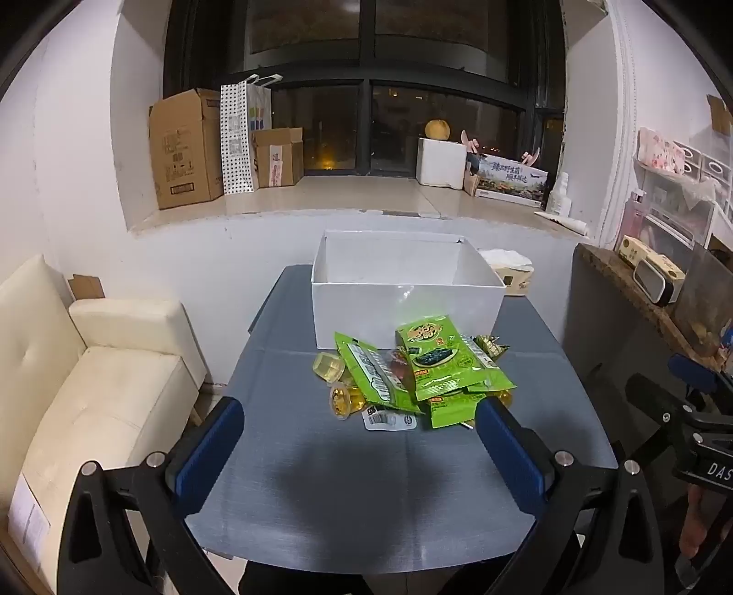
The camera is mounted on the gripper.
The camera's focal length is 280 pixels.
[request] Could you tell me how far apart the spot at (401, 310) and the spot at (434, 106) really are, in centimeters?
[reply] around 101.5cm
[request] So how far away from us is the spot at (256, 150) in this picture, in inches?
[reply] around 30.9in
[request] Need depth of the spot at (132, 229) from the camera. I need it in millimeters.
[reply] around 621mm
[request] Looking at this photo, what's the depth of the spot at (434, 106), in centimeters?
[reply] around 89.0cm
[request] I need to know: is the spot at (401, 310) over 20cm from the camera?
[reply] yep
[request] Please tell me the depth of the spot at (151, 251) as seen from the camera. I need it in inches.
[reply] around 25.8in
